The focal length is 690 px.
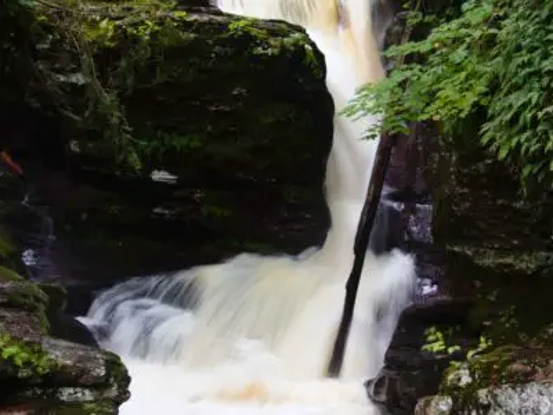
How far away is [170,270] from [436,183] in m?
5.44

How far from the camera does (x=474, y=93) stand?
23.7ft

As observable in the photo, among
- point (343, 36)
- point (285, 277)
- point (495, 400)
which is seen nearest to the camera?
point (495, 400)

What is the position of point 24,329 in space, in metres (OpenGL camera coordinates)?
(-2.24, -1.09, -5.98)

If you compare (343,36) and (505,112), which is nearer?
(505,112)

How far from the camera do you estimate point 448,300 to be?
27.4ft

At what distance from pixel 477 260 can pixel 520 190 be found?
1.00m

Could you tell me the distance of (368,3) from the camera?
17.0 m

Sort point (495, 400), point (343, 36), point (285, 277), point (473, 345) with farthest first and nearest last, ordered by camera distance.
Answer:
point (343, 36) > point (285, 277) > point (473, 345) > point (495, 400)

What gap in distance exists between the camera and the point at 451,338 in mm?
8120

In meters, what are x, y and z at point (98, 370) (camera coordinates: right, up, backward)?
(-1.44, -1.32, -5.50)

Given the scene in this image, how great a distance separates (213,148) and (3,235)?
159 inches

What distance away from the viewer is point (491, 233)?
8.14 meters

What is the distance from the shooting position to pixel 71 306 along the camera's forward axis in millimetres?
11616

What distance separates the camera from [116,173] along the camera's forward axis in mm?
12726

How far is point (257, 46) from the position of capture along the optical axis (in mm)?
12040

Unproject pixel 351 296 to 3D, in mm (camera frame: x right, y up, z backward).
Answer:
(1031, -1226, -9519)

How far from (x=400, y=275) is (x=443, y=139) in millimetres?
2527

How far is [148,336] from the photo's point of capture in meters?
10.5

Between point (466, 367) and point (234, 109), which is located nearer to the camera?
point (466, 367)

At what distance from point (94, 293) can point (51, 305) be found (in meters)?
3.56

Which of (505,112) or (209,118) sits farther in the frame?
(209,118)

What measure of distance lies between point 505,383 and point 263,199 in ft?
26.1
